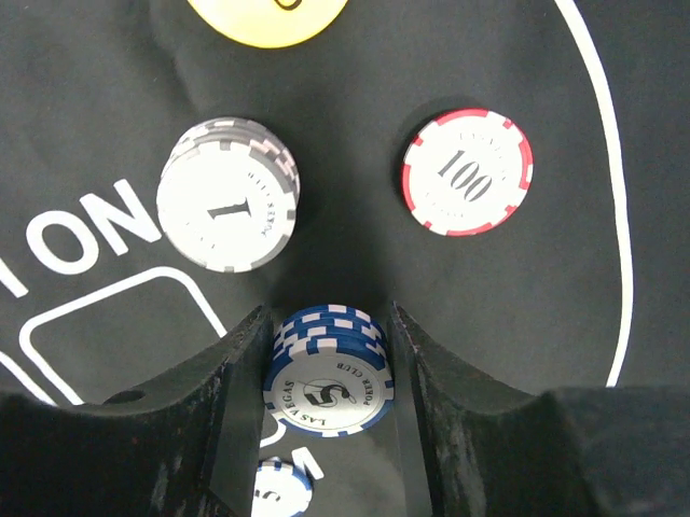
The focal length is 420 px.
> Once the photo is flipped top to bottom, which side of the frame holds the white striped poker chip near (468, 162), left or right?
right
> Counting items across the picture from one side, which side, right or left, should you count from for the white striped poker chip near (468, 162) to be counted after the yellow button near (264, 24)?
left
> Trimming the image upward from its lower edge, which of the yellow button near (264, 24) or the white striped poker chip near (468, 162) is the first to be trimmed off?
the white striped poker chip
